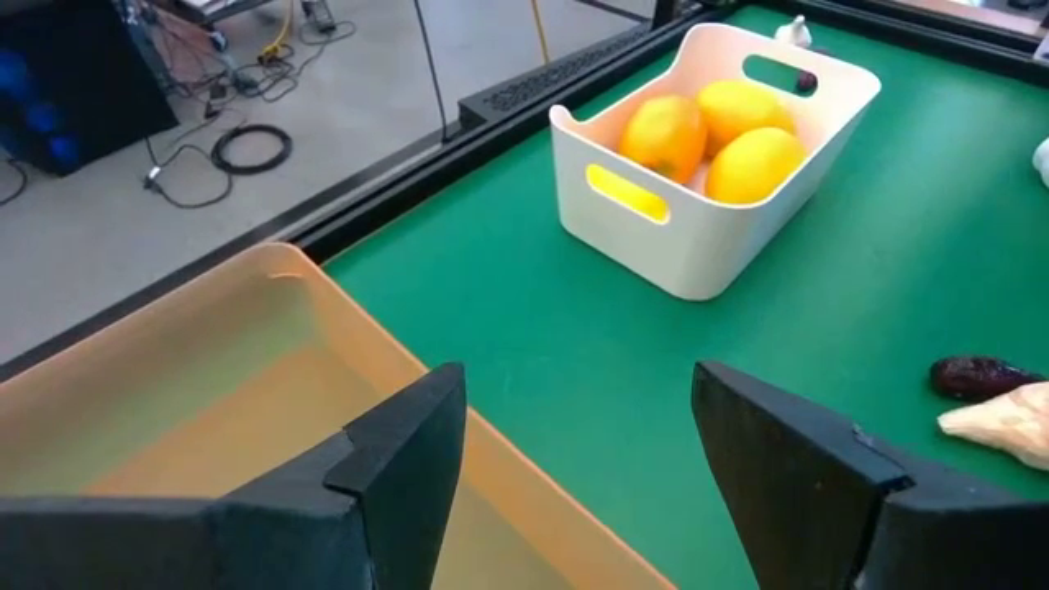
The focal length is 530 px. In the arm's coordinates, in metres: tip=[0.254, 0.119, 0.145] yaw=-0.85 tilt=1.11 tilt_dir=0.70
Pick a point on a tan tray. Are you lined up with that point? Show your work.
Tan tray: at (136, 417)
Where the gripper would land if lowered vertically: below the image
Gap right in the image ≈ -0.194 m
Gap up in the image ≈ 0.071 m
Image right, in the arm's axes = (cos(yaw), sin(yaw)) = (cos(-0.85), sin(-0.85)) = (0.660, -0.751)
Image up, in the arm's axes = (-sin(yaw), cos(yaw)) = (0.751, 0.660)
Move = gap right × image right + gap up × image up = -0.194 × (0.660, -0.751) + 0.071 × (0.751, 0.660) = (-0.075, 0.193) m
New position = tip + move = (0.254, 0.119) + (-0.075, 0.193) = (0.179, 0.312) m
Distance to move = √((-0.075)² + 0.193²) = 0.207 m
Lined up (within 0.02 m)? 0.207 ≥ 0.02, so no
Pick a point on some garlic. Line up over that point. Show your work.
Garlic: at (1003, 423)
Where the gripper would land if lowered vertically: below the image
Gap right in the image ≈ 0.219 m
Gap up in the image ≈ 0.067 m
Image right, in the arm's axes = (cos(yaw), sin(yaw)) = (cos(-0.85), sin(-0.85)) = (0.660, -0.751)
Image up, in the arm's axes = (-sin(yaw), cos(yaw)) = (0.751, 0.660)
Move = gap right × image right + gap up × image up = 0.219 × (0.660, -0.751) + 0.067 × (0.751, 0.660) = (0.195, -0.120) m
New position = tip + move = (0.254, 0.119) + (0.195, -0.120) = (0.449, -0.001) m
Distance to move = √(0.195² + (-0.120)²) = 0.229 m
Lined up to begin with (within 0.02 m)? 0.229 ≥ 0.02, so no
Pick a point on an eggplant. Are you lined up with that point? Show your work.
Eggplant: at (974, 379)
Where the gripper would land if lowered vertically: below the image
Gap right in the image ≈ 0.220 m
Gap up in the image ≈ 0.093 m
Image right, in the arm's axes = (cos(yaw), sin(yaw)) = (cos(-0.85), sin(-0.85)) = (0.660, -0.751)
Image up, in the arm's axes = (-sin(yaw), cos(yaw)) = (0.751, 0.660)
Move = gap right × image right + gap up × image up = 0.220 × (0.660, -0.751) + 0.093 × (0.751, 0.660) = (0.215, -0.104) m
New position = tip + move = (0.254, 0.119) + (0.215, -0.104) = (0.469, 0.015) m
Distance to move = √(0.215² + (-0.104)²) = 0.239 m
Lined up (within 0.02 m)? 0.239 ≥ 0.02, so no
